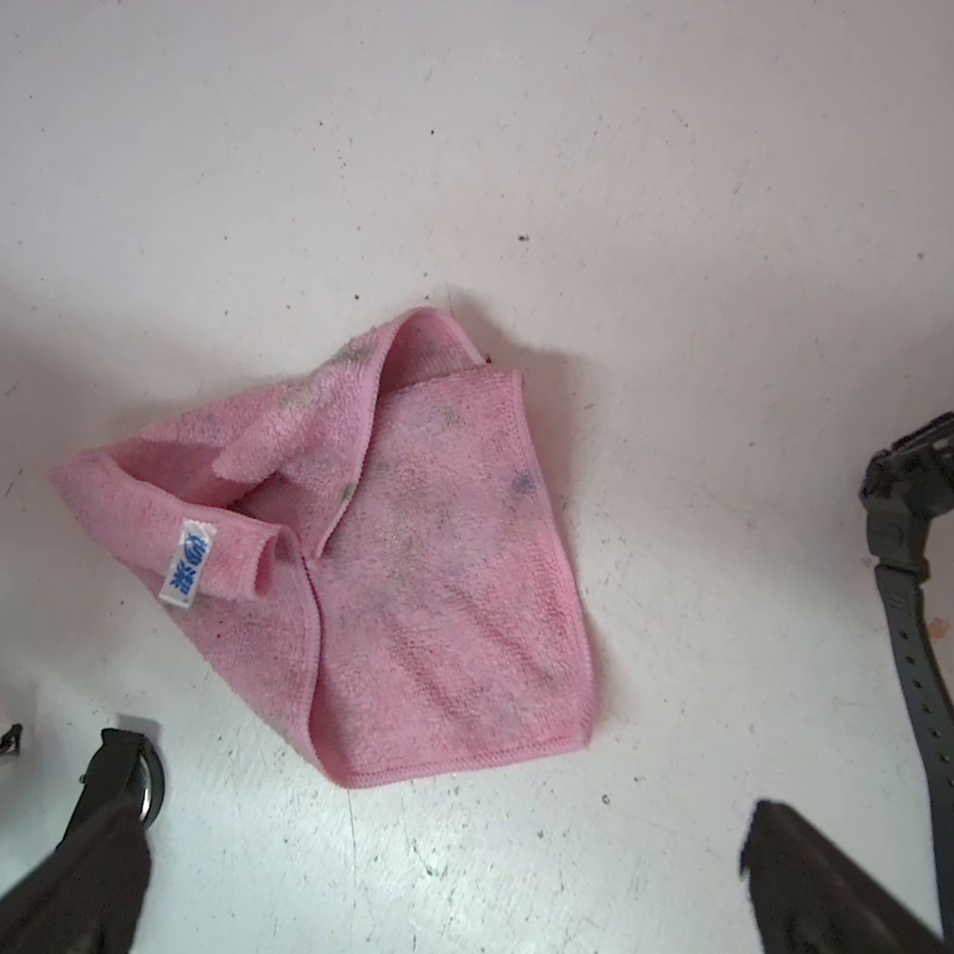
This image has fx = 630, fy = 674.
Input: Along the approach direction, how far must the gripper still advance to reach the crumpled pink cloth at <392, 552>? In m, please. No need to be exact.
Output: The crumpled pink cloth at <392, 552> is 0.16m ahead.
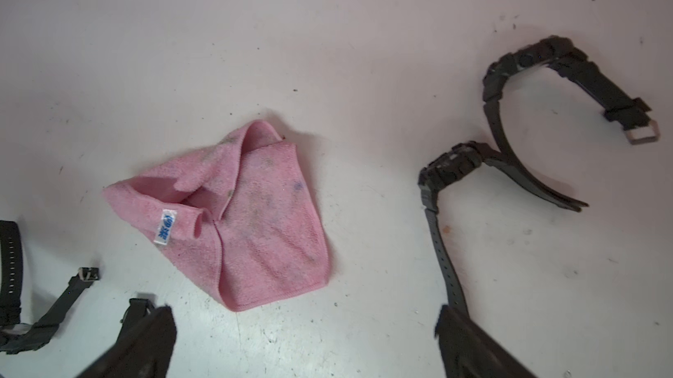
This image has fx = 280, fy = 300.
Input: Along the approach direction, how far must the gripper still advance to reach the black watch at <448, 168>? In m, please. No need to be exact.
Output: The black watch at <448, 168> is 0.13m ahead.
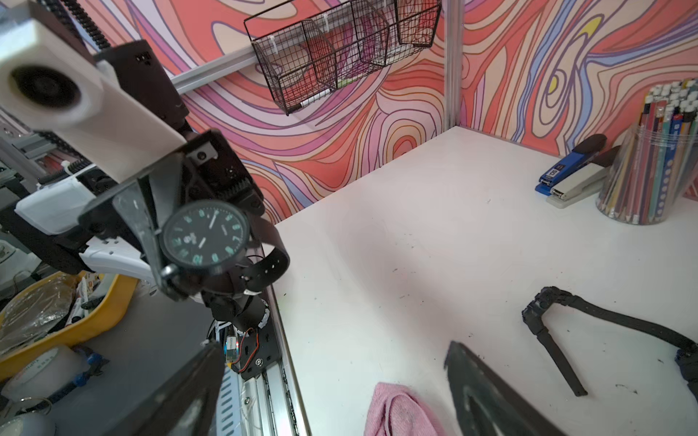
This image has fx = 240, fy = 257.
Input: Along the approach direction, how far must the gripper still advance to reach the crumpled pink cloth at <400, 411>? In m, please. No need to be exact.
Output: The crumpled pink cloth at <400, 411> is 0.10m ahead.
